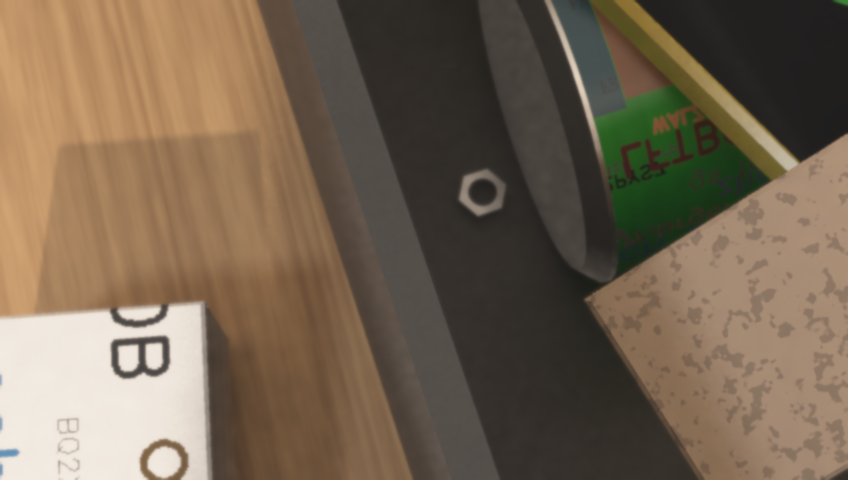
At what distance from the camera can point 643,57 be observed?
0.283 meters

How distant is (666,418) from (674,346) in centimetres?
1.1

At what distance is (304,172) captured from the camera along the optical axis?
1.174 ft

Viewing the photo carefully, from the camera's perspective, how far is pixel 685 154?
0.944 ft

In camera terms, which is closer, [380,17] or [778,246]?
[778,246]

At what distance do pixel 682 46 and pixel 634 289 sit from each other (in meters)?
0.065

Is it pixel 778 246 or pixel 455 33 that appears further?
pixel 455 33

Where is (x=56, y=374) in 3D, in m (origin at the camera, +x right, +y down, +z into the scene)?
(-0.072, 0.026, 0.305)

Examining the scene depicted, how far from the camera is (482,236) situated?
0.351 m

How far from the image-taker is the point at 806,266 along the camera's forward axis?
223 millimetres

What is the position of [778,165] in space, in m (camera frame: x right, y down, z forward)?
(0.062, -0.013, 0.269)

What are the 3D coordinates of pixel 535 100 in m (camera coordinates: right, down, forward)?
(0.022, -0.028, 0.306)

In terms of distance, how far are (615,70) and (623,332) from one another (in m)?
0.072

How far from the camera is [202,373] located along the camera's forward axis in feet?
1.001

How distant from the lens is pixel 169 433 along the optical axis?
30.2 cm

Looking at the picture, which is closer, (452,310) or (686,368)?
(686,368)

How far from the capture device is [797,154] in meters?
0.268

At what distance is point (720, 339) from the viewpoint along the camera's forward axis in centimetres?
22.5

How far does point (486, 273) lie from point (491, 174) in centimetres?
2.2

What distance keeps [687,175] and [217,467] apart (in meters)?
0.109

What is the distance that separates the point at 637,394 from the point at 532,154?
0.059 m
